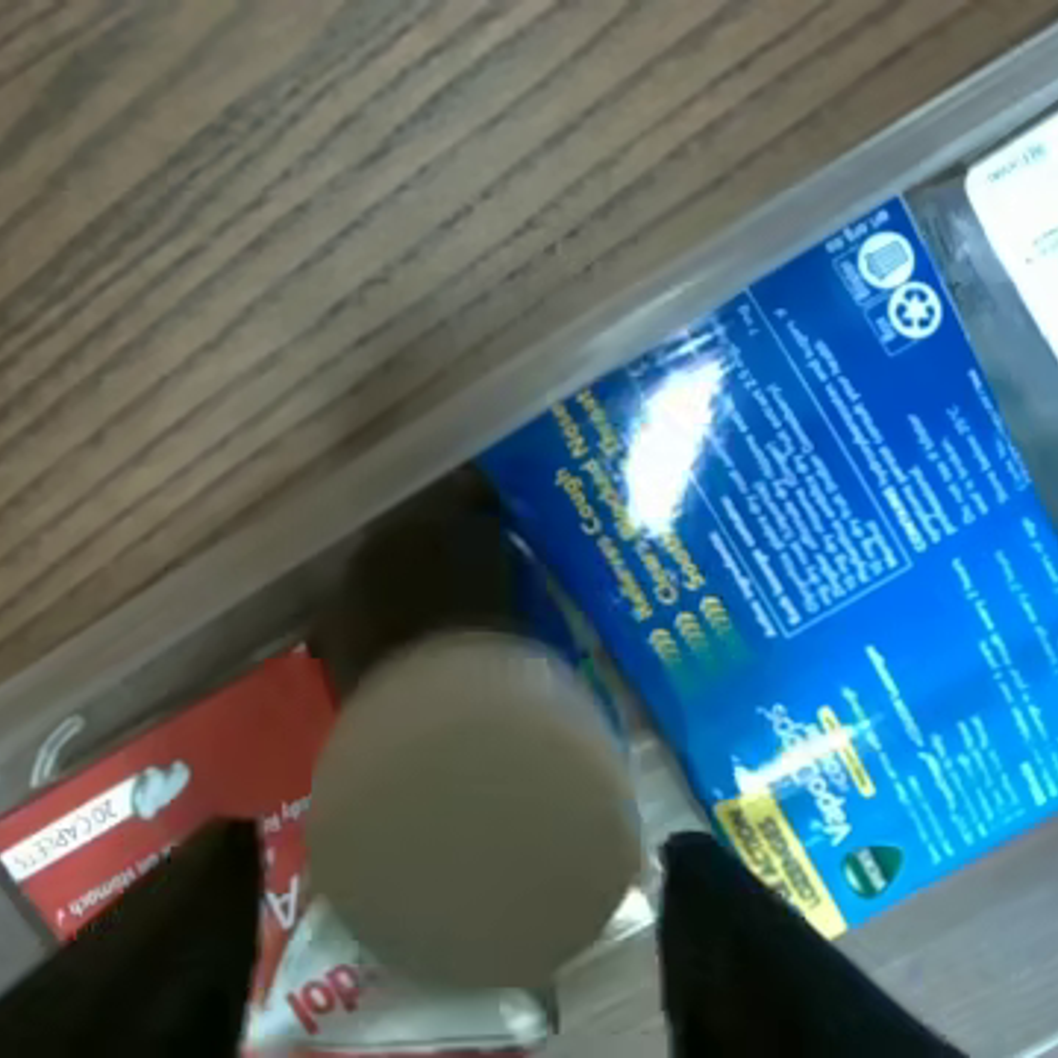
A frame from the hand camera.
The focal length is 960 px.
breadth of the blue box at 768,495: 0.072 metres
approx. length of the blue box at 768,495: 0.106 metres
